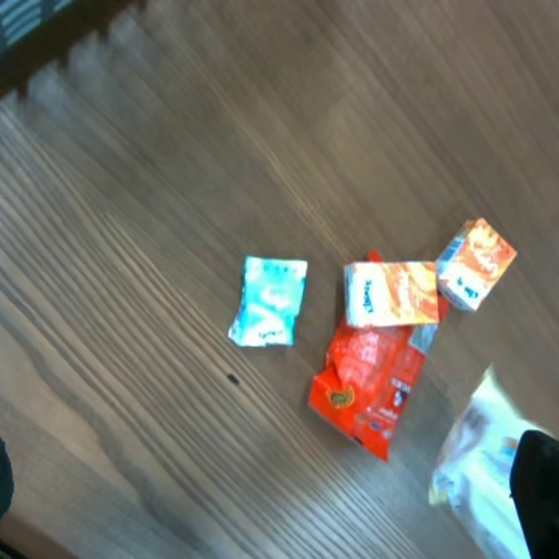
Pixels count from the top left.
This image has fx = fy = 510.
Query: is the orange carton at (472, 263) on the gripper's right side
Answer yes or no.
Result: Yes.
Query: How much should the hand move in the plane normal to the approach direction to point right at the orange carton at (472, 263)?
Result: It's 7.7 in right and 4.7 in down in the gripper's frame.
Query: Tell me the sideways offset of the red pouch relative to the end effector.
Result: Roughly 3.4 in right.
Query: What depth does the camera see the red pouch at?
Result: Approximately 17.0 in.
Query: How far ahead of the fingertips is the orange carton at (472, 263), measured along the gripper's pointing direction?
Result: 14.0 in.
